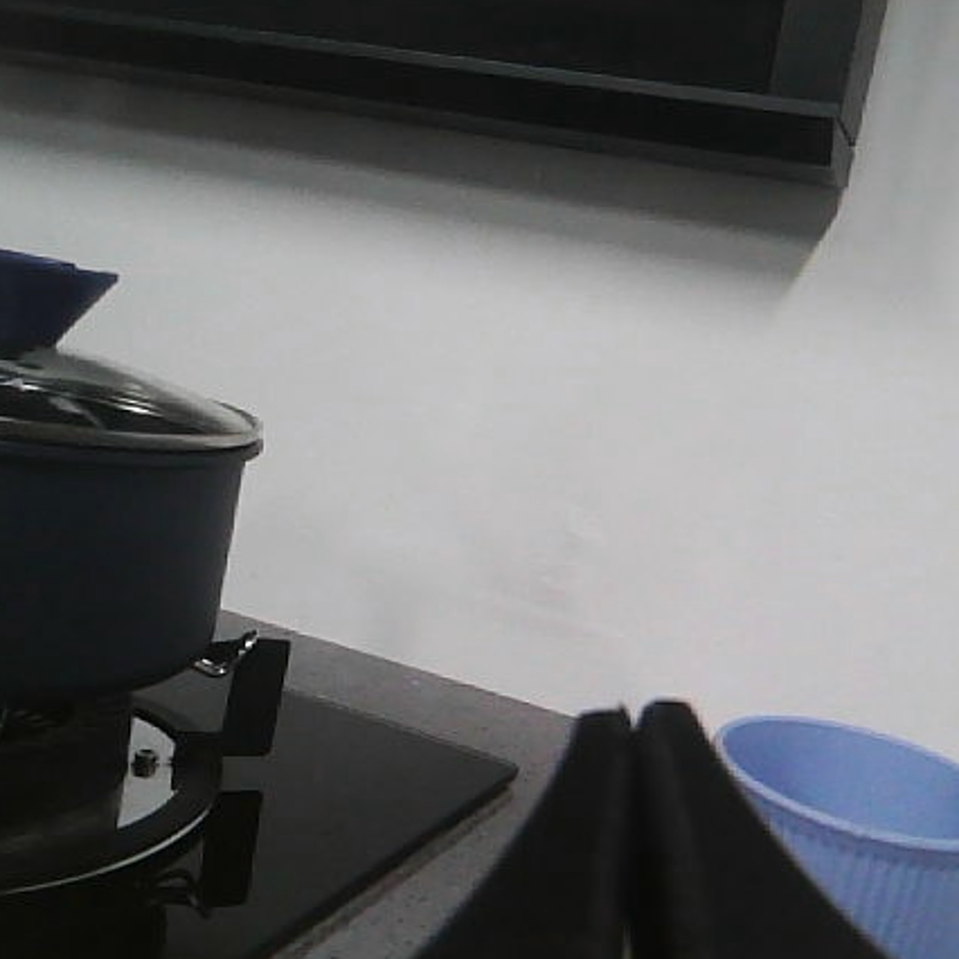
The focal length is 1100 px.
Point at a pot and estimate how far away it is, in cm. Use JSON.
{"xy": [79, 482], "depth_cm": 33.3}
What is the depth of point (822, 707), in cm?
58.3
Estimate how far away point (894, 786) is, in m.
0.316
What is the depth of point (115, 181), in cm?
68.0
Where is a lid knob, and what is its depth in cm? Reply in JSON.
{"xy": [14, 298], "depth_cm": 37.2}
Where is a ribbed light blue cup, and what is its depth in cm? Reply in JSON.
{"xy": [849, 786], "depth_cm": 32.0}
